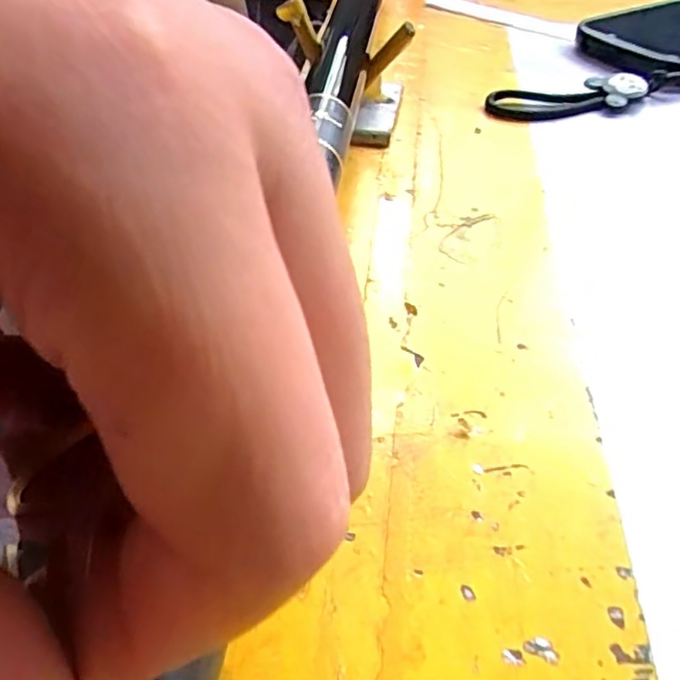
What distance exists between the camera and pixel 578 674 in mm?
106

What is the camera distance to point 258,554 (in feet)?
0.169

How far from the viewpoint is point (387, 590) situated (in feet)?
0.384

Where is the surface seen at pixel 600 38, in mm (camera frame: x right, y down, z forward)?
(143, -166, 321)

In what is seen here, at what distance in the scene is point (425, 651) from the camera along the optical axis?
4.30 inches

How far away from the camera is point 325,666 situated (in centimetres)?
10.8

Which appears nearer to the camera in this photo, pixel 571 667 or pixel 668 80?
pixel 571 667

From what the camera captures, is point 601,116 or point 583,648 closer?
point 583,648

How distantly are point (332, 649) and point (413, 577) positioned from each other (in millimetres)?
21

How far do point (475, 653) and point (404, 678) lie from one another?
14mm

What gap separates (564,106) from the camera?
0.273 m

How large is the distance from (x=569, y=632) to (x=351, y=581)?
43 mm

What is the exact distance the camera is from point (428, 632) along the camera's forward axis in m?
0.111

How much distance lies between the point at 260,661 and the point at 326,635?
1.3 centimetres

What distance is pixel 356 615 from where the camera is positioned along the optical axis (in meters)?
0.114

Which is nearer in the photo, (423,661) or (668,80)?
(423,661)

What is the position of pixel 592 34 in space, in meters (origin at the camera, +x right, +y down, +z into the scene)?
(0.141, -0.171, 0.326)

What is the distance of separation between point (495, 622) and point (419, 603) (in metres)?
0.015

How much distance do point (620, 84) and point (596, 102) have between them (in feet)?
0.060

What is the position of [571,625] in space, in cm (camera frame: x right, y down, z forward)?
(4.5, 5.5, 11.2)

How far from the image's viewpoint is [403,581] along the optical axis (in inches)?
4.65
